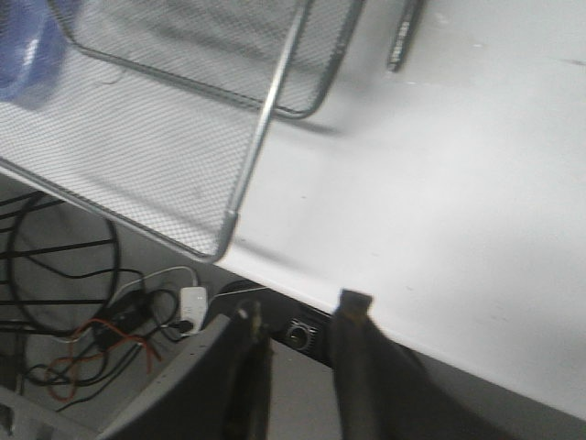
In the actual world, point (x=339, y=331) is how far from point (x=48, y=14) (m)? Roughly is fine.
It's about 0.42 meters.

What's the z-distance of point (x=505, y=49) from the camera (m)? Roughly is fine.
Point (x=505, y=49) sits about 0.29 meters away.

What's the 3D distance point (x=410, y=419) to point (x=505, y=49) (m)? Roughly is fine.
Estimated: 0.29 meters.

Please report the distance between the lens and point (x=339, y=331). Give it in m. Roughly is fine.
The depth is 0.12 meters.

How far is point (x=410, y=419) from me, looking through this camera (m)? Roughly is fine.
0.06 meters or so.

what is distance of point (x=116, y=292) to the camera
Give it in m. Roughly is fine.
1.42 meters from the camera.

